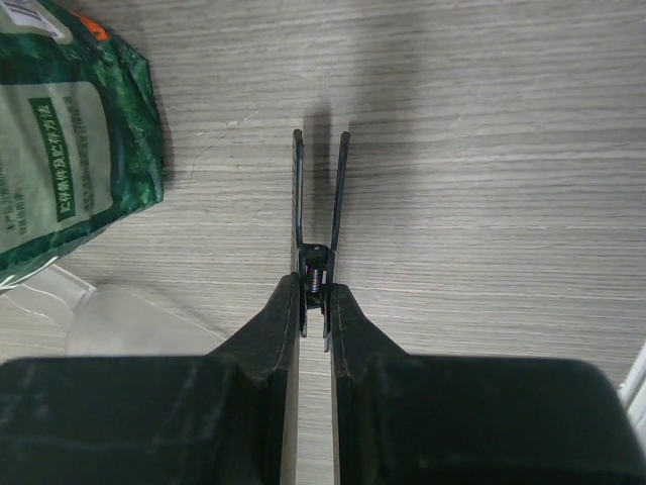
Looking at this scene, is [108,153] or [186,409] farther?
[108,153]

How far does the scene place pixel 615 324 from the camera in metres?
0.18

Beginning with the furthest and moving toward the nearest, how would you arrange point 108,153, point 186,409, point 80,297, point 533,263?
point 80,297, point 533,263, point 108,153, point 186,409

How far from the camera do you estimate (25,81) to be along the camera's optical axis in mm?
112

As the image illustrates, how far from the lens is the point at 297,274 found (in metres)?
0.15

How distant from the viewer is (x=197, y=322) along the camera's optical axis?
9.20 inches

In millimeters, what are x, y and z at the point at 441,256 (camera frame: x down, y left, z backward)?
(6, -53, -178)

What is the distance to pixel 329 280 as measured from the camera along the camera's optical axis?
143 mm

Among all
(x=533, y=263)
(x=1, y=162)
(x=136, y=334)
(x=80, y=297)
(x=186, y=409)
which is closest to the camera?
(x=186, y=409)

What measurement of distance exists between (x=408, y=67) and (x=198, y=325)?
179 mm

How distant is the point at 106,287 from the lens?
8.89 inches

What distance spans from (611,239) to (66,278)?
27.9cm

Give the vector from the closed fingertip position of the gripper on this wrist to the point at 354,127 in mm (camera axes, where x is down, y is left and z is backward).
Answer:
(-62, -14, -3)

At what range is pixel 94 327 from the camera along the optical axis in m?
0.22

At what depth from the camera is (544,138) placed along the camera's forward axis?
5.64 inches

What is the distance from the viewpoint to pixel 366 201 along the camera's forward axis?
0.557 ft

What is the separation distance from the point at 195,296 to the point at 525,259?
0.17 m

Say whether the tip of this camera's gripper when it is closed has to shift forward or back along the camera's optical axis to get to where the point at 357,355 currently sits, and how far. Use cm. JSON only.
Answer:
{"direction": "back", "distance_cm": 7.1}

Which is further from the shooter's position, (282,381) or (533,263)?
(533,263)

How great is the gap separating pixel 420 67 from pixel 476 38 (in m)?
0.02

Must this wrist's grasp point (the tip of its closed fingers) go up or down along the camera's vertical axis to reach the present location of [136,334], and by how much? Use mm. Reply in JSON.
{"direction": "down", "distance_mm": 33}

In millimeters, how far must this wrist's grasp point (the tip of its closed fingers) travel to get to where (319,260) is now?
13

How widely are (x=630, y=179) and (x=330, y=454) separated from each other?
0.837 ft

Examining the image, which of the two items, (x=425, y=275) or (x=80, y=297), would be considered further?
(x=80, y=297)

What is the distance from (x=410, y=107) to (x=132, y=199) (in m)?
0.12

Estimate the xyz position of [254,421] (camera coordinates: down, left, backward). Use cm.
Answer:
(2.4, 0.9, -5.2)

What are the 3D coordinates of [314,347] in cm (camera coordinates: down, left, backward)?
(6.0, 0.6, -22.7)
